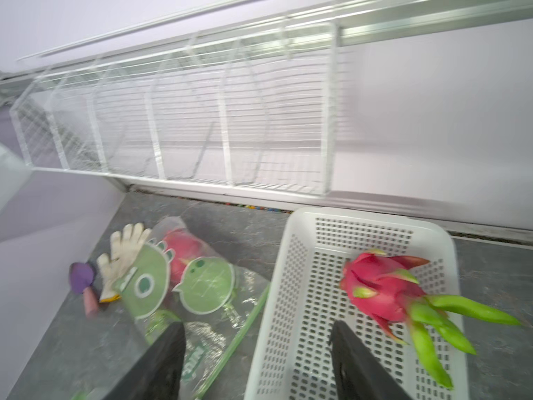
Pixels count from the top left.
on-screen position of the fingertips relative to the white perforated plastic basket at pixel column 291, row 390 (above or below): Above.
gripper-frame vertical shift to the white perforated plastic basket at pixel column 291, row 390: 14.7 inches down.
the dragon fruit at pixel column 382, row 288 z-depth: 14.6 inches.
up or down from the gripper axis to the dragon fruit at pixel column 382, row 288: Down.
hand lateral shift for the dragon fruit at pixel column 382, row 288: 7.9 inches right.
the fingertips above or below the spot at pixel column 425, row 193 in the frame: Below.
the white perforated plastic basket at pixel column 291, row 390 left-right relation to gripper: Right.
